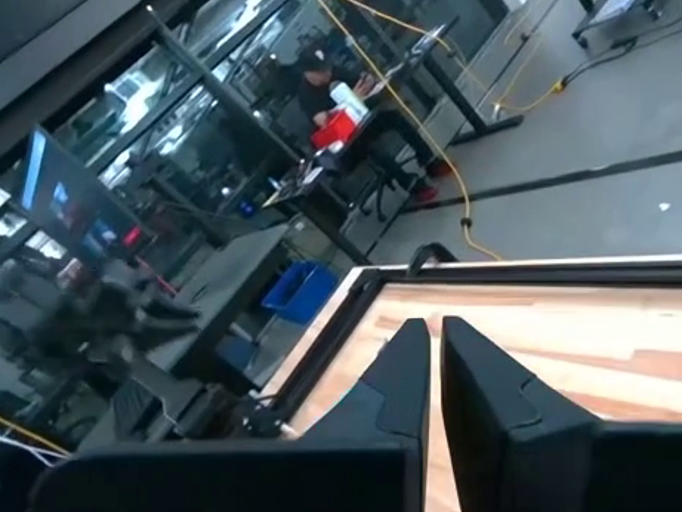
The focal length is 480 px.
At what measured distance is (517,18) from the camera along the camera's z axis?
4084mm

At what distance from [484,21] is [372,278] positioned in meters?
4.05

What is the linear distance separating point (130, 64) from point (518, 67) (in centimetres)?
274.4

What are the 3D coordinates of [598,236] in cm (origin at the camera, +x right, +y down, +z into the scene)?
(102.5, -7.9, 181.2)

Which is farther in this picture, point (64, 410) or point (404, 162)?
point (404, 162)

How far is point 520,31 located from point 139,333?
4212mm

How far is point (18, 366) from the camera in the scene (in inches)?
120.30

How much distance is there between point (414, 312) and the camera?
29.61 inches

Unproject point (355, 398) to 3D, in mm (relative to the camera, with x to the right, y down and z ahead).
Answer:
(2, 20, 67)

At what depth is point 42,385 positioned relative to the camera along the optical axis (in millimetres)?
3105

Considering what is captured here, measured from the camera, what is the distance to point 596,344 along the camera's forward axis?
0.45 m

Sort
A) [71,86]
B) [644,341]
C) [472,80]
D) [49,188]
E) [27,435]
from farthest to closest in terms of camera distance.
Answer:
[472,80]
[27,435]
[71,86]
[49,188]
[644,341]

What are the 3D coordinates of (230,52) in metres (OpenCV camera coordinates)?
(-0.750, -1.393, 3.339)

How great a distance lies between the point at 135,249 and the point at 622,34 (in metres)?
3.15

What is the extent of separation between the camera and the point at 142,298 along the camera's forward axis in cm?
69.3

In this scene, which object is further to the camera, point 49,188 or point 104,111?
point 104,111

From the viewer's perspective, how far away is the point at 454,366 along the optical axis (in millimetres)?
80

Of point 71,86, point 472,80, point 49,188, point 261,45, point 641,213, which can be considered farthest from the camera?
point 472,80

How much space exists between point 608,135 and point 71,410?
351.9 cm

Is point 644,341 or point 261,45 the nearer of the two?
point 644,341

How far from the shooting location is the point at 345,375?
0.78 metres

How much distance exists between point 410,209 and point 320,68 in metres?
1.23

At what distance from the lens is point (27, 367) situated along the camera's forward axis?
3.07 m
